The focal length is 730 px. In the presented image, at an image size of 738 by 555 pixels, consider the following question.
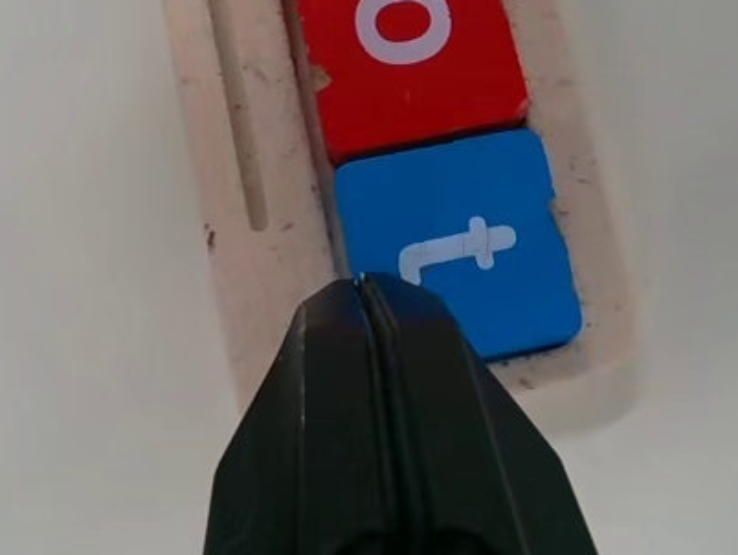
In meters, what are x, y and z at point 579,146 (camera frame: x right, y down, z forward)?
(0.031, -0.020, 0.108)

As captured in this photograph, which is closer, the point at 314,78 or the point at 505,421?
the point at 505,421

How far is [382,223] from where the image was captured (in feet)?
0.333

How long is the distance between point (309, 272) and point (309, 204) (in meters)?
0.010

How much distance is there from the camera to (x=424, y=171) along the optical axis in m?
0.102

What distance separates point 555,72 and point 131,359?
0.273 feet

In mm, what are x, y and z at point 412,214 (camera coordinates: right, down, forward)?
(6, -9, 102)

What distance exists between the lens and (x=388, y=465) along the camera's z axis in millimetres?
63

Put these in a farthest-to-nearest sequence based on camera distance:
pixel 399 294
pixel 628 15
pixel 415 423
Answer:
pixel 628 15 → pixel 399 294 → pixel 415 423

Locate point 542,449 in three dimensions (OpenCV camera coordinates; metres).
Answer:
(0.016, 0.016, 0.070)

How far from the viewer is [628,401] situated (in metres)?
0.121

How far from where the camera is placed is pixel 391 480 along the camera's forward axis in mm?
62

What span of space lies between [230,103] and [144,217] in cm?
3.1

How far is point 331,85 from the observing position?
10.3cm

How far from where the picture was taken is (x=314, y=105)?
0.107 m

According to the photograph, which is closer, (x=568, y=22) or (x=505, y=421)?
(x=505, y=421)

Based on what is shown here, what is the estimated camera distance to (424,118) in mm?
103

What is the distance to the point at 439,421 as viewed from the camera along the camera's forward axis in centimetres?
6.5

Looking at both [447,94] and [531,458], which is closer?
[531,458]

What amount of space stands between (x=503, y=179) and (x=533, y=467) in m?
0.048

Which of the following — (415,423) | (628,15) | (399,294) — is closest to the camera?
(415,423)

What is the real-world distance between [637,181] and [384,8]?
0.175 feet

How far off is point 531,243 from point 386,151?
0.079 feet
